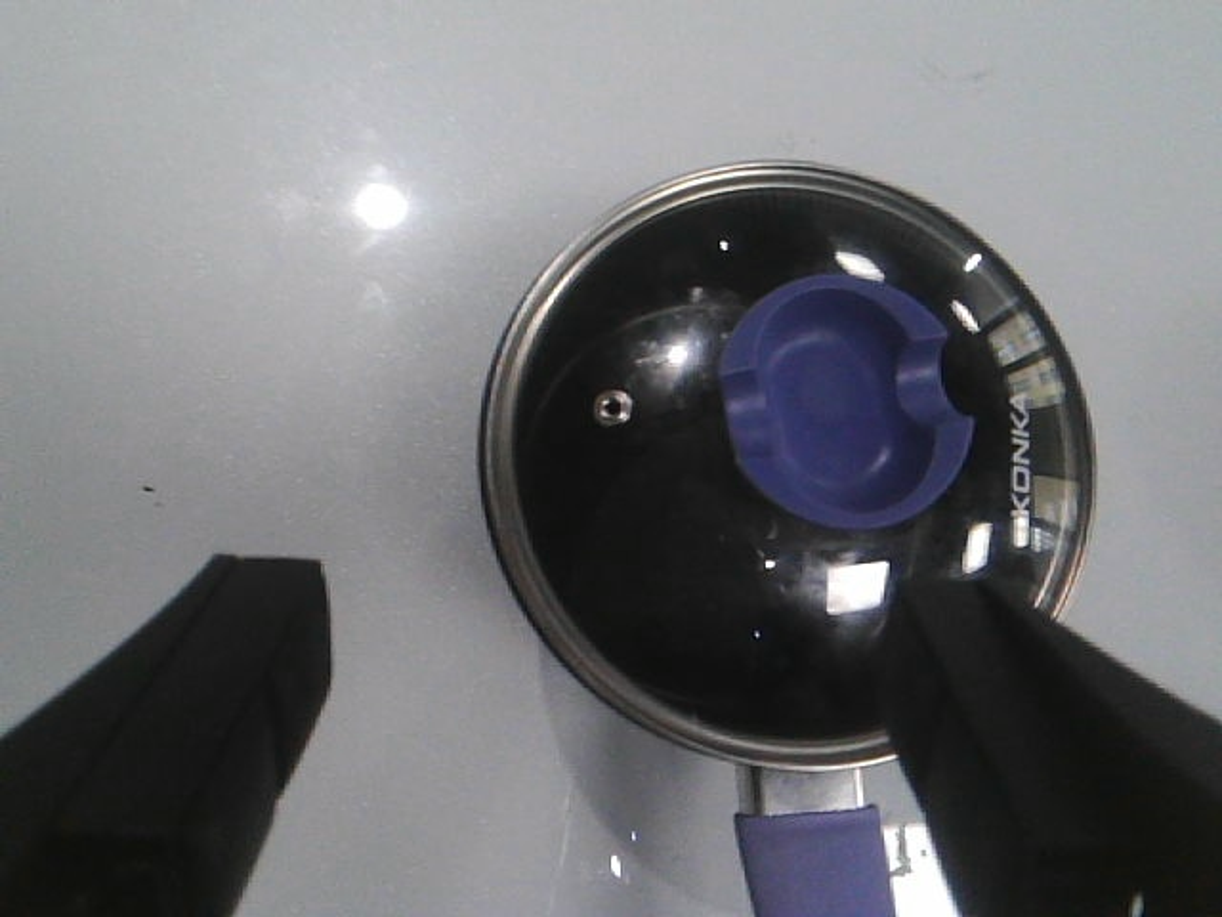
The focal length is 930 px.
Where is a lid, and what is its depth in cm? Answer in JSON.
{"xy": [787, 449], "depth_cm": 21.7}
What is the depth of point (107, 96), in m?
0.372
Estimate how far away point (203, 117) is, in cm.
37.3
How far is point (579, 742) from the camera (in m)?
0.324
